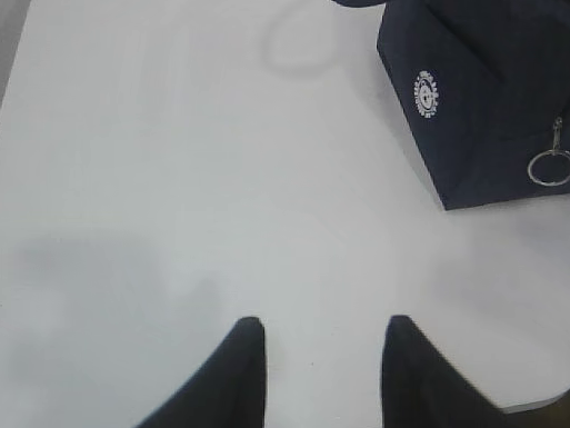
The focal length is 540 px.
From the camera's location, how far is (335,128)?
450 millimetres

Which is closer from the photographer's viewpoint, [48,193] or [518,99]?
[518,99]

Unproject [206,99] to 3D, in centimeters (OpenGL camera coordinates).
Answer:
(-6.9, 10.0, -48.3)

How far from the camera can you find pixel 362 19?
0.53 metres

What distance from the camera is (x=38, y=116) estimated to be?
48.7 cm

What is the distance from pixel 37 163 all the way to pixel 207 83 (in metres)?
0.16

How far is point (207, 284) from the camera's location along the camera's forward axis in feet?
1.24

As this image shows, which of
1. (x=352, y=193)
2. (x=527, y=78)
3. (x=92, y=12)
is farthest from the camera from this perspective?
(x=92, y=12)

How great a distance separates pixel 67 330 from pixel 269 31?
327mm

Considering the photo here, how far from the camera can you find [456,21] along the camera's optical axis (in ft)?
1.03

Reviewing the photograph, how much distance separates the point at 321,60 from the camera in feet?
1.64

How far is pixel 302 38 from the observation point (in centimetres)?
52.1

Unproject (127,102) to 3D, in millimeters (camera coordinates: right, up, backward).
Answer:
(-138, 98, -489)

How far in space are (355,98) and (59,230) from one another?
0.26 meters

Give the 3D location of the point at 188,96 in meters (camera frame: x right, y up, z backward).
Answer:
(-0.085, 0.104, -0.488)

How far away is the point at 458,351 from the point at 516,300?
0.05 meters

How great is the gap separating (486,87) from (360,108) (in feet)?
0.52

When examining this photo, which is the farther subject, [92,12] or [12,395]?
[92,12]

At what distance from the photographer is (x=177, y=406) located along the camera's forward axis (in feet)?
0.28

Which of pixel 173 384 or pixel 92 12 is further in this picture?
pixel 92 12

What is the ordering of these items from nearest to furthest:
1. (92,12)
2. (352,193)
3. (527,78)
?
(527,78) < (352,193) < (92,12)

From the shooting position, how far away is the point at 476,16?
0.30 m

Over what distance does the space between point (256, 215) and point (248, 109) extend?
4.40 inches
